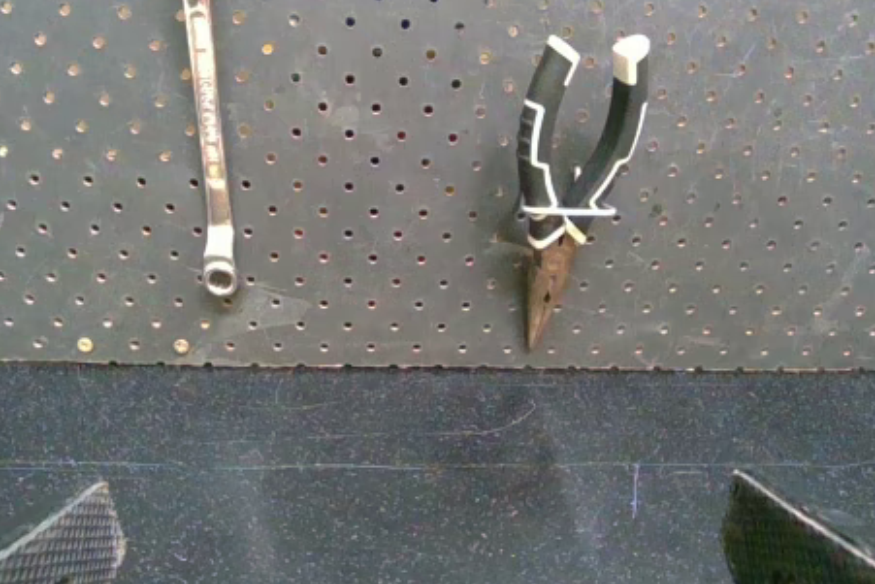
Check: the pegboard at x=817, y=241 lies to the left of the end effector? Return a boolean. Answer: False
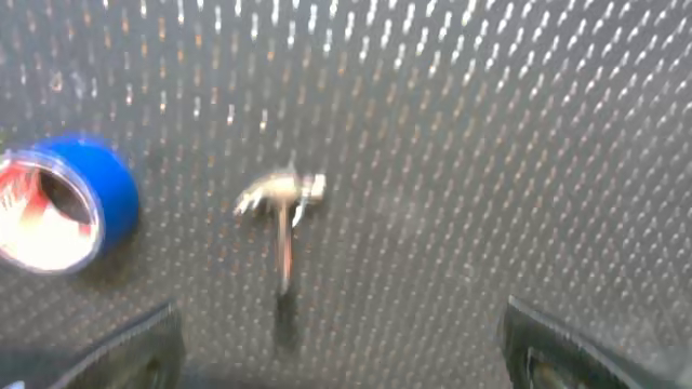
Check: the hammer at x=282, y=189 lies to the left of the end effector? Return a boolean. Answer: True
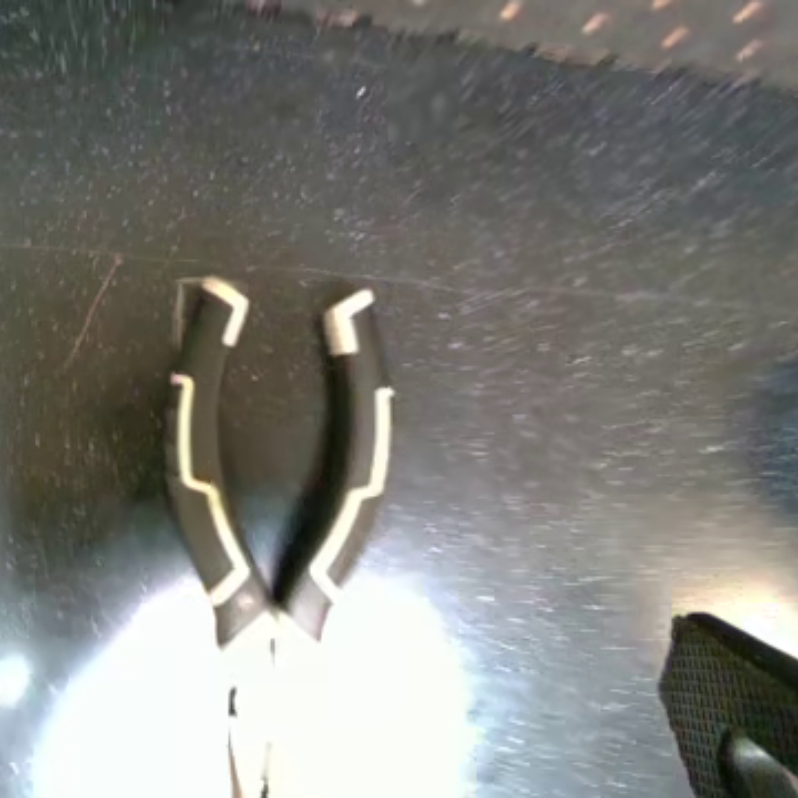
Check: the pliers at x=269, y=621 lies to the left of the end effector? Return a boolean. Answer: True
